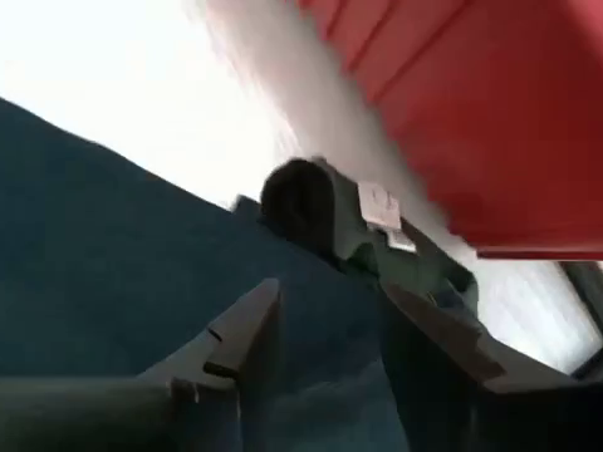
**Which is the more distant of point (x=447, y=376) and point (x=398, y=299)?**
point (x=398, y=299)

**Which is the more distant of point (x=212, y=339) and point (x=392, y=314)?**
point (x=392, y=314)

**Which is the more distant of point (x=412, y=332) and point (x=529, y=404)?**
point (x=412, y=332)

**What's the camera's distance to point (x=467, y=363) in m? Number only.**
0.064

